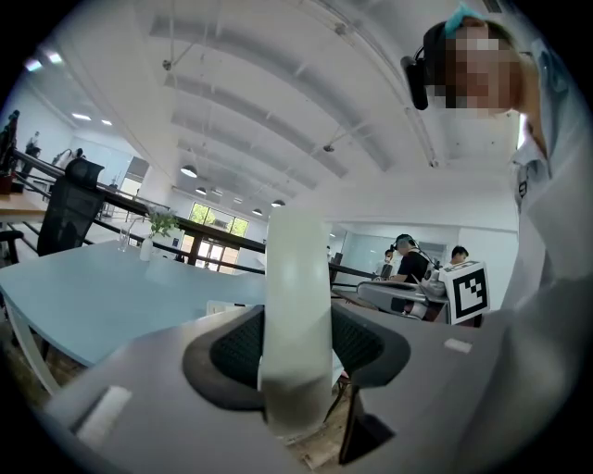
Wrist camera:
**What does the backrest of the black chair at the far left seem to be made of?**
It seems to be made of black mesh.

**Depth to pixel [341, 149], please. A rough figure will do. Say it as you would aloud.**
Ten feet

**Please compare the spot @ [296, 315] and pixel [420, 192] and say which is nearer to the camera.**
The spot @ [296, 315]

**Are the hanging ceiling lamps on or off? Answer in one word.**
On

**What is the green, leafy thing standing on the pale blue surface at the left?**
A plant in a vase

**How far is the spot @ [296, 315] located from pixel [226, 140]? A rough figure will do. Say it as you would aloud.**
Eighteen feet

